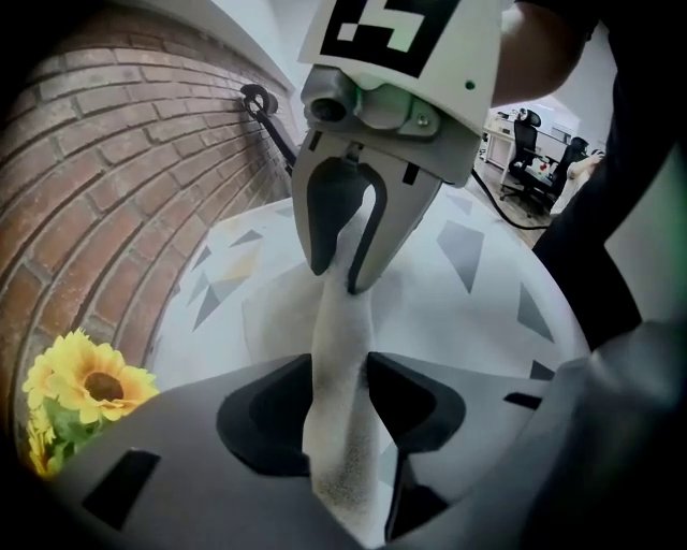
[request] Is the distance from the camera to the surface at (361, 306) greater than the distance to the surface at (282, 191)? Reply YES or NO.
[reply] NO
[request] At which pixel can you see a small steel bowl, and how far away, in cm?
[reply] No small steel bowl in view, so I can't say.
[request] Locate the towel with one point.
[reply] (338, 322)
